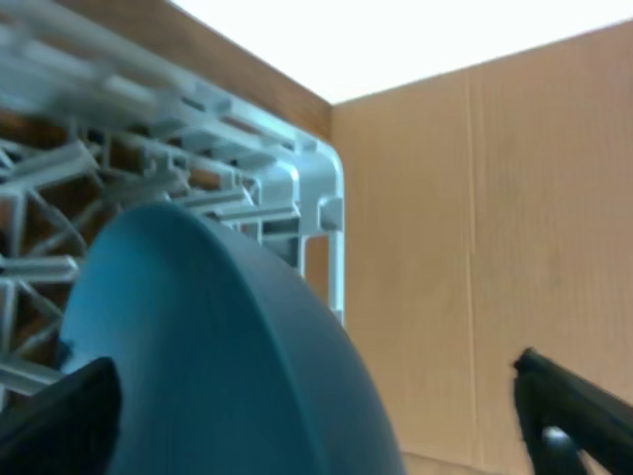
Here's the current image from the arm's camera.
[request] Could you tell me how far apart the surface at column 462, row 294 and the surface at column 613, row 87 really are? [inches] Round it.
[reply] Around 9 in.
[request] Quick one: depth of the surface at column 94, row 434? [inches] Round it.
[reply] Around 3 in.
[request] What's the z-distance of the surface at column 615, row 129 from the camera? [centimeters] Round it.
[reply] Around 36 cm.
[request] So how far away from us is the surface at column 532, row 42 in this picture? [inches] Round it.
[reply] Around 16 in.
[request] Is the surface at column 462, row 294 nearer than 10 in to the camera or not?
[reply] No.
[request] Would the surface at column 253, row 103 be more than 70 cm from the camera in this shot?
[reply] No.
